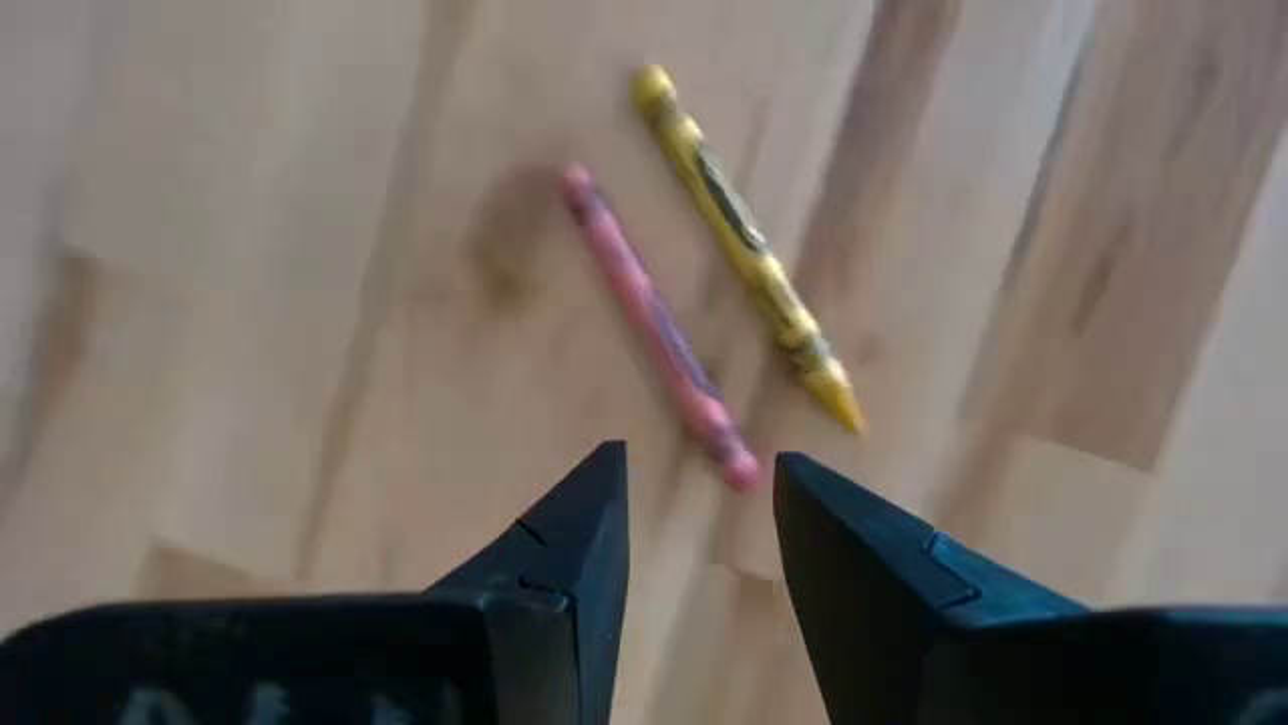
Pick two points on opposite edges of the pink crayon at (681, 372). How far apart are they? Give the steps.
Actual span ≈ 8.5 cm
Endpoints: (566, 170), (749, 490)
Apparent span = √((749 - 566)² + (490 - 170)²) = 369 px
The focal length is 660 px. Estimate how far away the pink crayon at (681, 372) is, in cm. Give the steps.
Distance = focal length · actual span / apparent span = 660 · 8.5 / 369 = 15.2 cm
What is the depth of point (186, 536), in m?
0.164
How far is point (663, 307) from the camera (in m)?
0.150
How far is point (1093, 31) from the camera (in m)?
0.140
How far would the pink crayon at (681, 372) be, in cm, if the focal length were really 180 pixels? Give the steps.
Distance = focal length · actual span / apparent span = 180 · 8.5 / 369 = 4.1 cm
